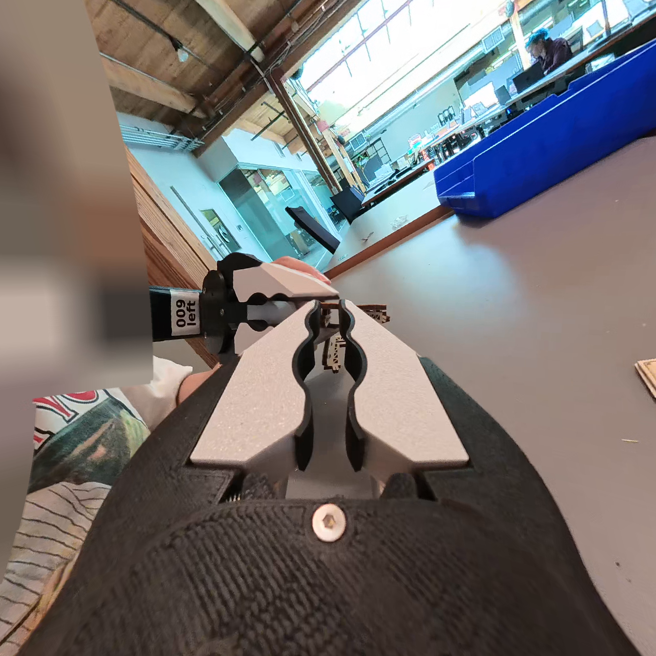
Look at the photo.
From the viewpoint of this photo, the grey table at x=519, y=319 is 9 inches away.
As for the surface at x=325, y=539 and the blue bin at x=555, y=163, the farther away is the blue bin at x=555, y=163.
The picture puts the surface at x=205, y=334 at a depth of 10 inches.
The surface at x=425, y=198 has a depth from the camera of 35 inches.
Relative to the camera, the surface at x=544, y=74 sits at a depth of 120 inches.
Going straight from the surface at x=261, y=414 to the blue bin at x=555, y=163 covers 22 inches.
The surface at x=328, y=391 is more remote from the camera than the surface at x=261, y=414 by 9 inches.
